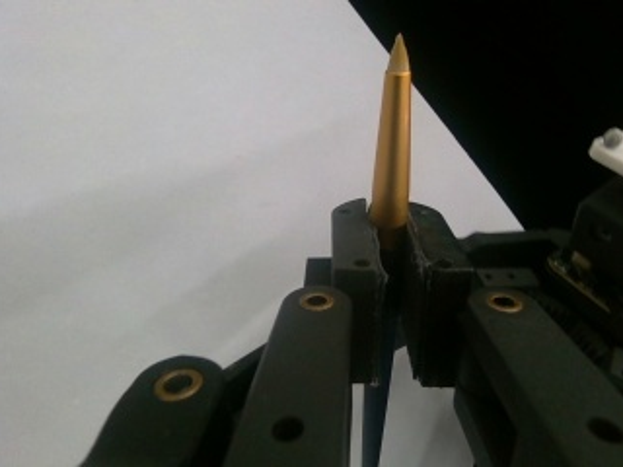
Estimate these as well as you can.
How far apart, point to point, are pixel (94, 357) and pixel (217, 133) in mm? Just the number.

140

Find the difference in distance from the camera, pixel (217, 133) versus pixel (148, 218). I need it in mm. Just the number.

53

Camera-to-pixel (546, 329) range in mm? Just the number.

63

